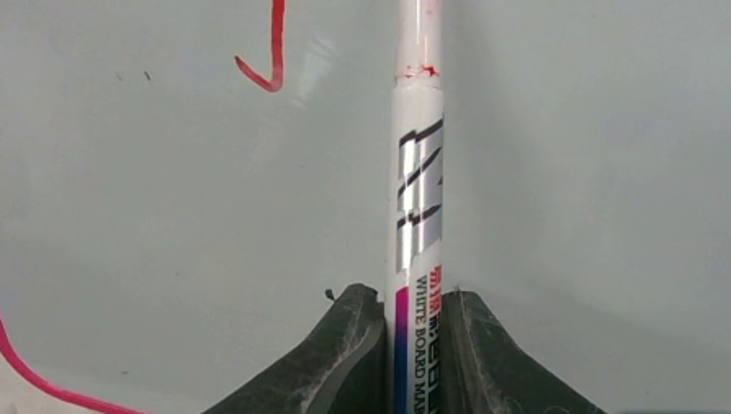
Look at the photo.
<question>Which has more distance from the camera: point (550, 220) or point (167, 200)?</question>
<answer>point (167, 200)</answer>
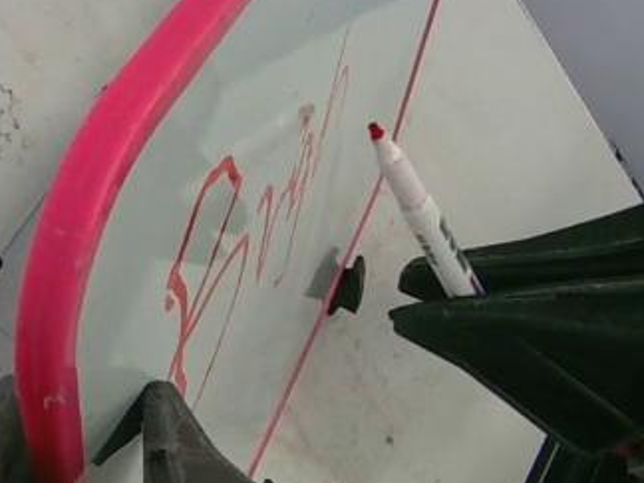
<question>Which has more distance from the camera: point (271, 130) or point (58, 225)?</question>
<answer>point (271, 130)</answer>
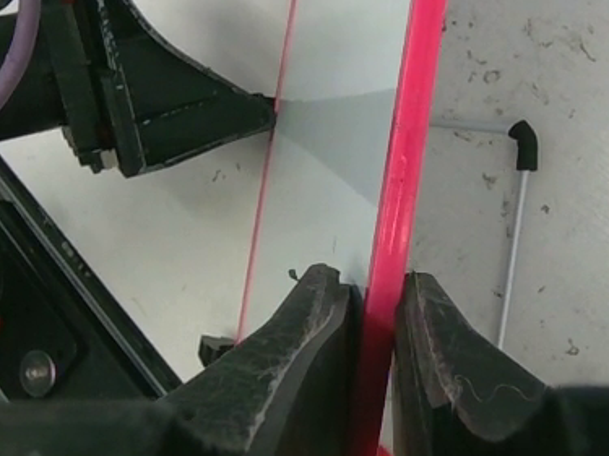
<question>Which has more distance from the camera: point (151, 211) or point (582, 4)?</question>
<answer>point (151, 211)</answer>
